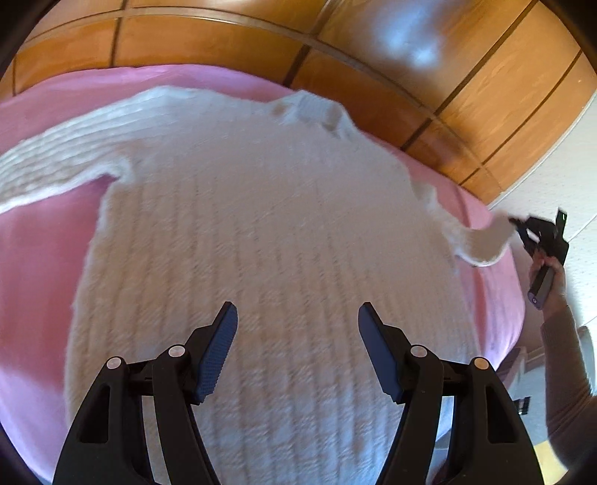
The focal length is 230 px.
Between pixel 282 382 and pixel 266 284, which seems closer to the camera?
pixel 282 382

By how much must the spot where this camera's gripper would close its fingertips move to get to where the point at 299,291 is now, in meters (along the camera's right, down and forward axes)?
(0.000, -0.003, 0.036)

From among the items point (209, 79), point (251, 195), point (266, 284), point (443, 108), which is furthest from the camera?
point (443, 108)

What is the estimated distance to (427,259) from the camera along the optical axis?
0.883 ft

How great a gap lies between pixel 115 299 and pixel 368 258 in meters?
0.215

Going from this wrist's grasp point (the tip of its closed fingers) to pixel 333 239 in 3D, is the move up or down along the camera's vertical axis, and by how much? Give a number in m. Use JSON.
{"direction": "up", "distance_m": 0.042}

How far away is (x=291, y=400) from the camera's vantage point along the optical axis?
122 mm

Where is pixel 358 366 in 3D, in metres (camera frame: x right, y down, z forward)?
(0.044, 0.089, 0.151)

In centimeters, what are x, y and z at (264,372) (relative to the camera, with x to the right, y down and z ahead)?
(-2.1, 7.6, 12.6)

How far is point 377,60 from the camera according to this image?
0.345 metres

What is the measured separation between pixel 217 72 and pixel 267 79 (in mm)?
110

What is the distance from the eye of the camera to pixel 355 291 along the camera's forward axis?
0.189 m

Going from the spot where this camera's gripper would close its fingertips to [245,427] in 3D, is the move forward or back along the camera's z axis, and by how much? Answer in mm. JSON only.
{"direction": "back", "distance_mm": 29}

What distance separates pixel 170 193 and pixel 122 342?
119 mm

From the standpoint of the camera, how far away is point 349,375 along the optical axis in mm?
145

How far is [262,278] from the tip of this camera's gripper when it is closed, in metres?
0.042

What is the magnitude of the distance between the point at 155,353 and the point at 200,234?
89 millimetres

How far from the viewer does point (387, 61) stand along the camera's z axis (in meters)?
0.345

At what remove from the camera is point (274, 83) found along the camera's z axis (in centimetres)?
37.7

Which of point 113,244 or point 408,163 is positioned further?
point 408,163

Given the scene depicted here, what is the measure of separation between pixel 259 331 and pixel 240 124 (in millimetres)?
226

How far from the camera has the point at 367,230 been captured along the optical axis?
239mm

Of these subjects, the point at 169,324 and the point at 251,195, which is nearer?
the point at 169,324

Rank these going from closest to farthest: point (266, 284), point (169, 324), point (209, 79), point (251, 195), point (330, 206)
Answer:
point (169, 324) < point (266, 284) < point (251, 195) < point (330, 206) < point (209, 79)

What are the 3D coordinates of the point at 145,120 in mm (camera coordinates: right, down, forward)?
(-168, -140, 180)

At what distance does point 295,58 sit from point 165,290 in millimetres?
456

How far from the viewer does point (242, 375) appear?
119 millimetres
